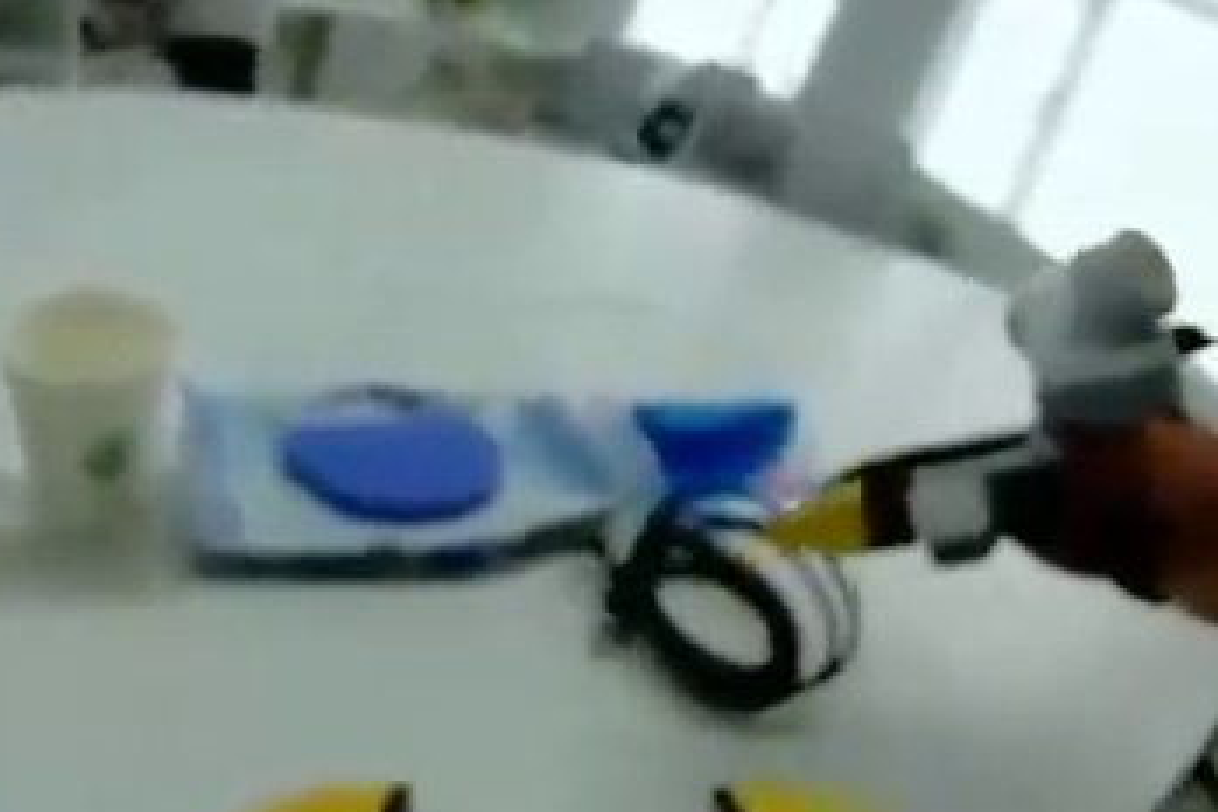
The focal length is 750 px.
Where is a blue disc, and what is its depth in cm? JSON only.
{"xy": [390, 456], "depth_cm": 35.0}
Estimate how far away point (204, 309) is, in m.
0.423
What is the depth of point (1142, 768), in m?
0.350
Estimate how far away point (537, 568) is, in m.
0.340
